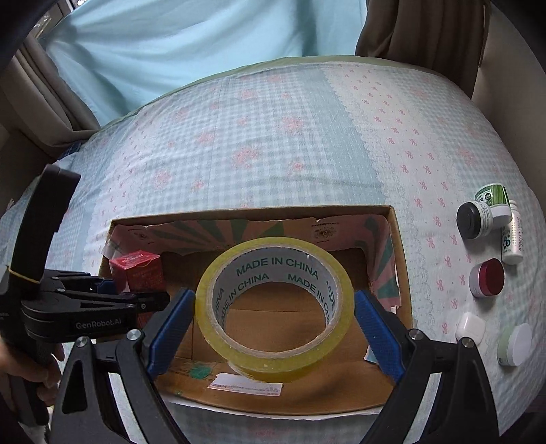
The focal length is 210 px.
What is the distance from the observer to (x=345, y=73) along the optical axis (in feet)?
1.280

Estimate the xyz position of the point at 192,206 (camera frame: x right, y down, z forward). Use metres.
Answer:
(-0.128, -0.044, 0.315)

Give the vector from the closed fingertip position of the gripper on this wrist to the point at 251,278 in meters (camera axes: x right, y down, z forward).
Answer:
(-0.016, -0.006, 0.013)

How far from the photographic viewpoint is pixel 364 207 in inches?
6.42

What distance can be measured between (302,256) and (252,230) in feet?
0.266

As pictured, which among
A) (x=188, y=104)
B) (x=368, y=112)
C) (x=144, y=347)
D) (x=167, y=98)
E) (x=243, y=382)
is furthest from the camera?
(x=167, y=98)

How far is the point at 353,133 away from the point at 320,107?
0.097m

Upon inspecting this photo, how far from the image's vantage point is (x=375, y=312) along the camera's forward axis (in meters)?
0.088

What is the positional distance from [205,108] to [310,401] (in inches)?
21.93

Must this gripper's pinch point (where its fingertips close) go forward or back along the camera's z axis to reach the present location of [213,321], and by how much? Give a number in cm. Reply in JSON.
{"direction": "back", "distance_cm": 3.0}

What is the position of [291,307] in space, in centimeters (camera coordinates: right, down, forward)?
(2.3, 8.7, 23.6)

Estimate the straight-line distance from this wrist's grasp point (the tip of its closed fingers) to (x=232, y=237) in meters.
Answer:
0.107

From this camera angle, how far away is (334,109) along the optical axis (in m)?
0.344

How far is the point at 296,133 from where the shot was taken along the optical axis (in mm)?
331

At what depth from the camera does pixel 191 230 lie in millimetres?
214

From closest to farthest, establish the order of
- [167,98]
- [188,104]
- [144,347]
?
[144,347], [188,104], [167,98]

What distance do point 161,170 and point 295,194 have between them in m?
0.273

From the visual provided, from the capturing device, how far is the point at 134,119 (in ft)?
1.585

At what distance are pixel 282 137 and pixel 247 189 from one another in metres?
0.116

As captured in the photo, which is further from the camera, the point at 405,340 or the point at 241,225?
the point at 241,225

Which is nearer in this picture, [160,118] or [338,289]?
[338,289]

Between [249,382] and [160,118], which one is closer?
[249,382]

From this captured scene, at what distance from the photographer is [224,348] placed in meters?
0.089

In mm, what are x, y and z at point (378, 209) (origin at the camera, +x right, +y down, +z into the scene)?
(91, -21, 162)

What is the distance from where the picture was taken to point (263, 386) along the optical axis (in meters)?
0.156

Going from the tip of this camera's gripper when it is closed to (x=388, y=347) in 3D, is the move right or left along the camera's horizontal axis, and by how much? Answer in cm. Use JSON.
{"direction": "right", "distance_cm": 4.9}

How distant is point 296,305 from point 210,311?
0.152m
